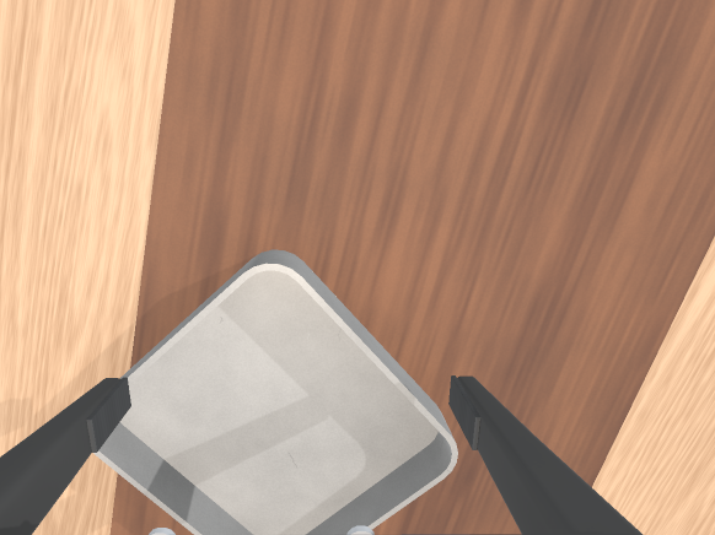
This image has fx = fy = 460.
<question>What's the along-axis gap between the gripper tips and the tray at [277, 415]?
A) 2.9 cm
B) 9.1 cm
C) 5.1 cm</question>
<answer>A</answer>
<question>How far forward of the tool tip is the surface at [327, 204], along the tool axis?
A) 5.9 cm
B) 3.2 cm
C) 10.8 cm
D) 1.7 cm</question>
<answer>B</answer>
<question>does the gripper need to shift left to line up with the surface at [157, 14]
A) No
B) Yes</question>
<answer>B</answer>
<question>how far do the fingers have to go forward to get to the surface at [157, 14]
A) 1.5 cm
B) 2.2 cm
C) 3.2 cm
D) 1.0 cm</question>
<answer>C</answer>
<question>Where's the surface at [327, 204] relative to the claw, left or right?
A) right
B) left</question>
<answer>A</answer>
